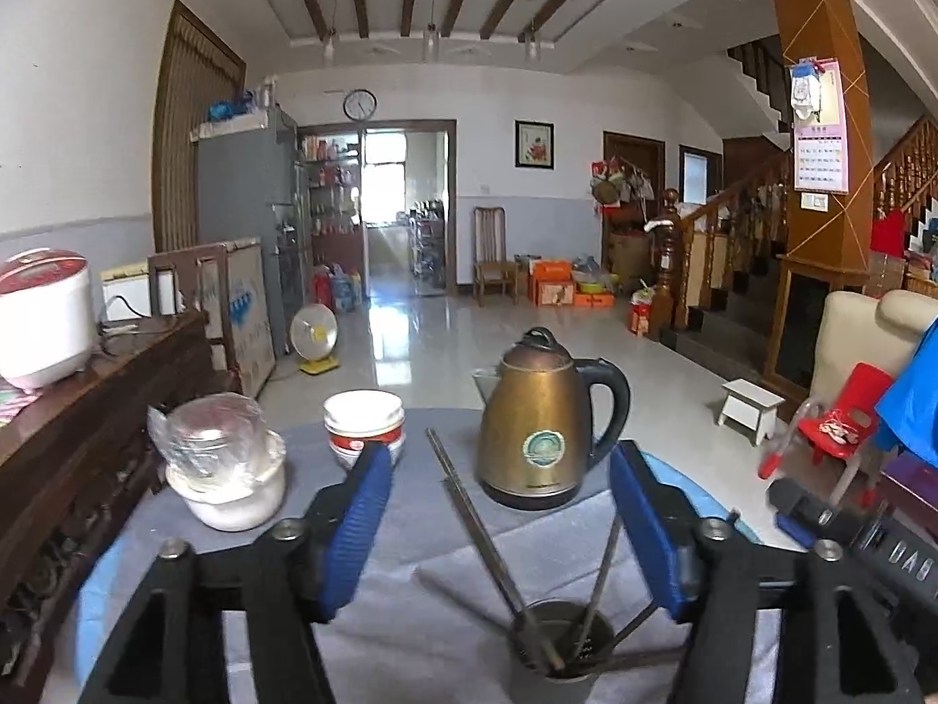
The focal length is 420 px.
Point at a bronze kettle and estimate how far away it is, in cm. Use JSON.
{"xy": [542, 424], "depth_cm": 50.8}
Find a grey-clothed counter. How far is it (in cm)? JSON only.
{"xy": [417, 593], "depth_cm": 39.0}
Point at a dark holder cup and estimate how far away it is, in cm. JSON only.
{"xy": [552, 667], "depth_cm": 22.7}
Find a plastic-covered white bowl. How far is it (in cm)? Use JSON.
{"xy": [227, 471], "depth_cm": 41.1}
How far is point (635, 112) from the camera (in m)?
4.612
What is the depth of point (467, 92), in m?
4.126
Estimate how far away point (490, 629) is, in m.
0.346
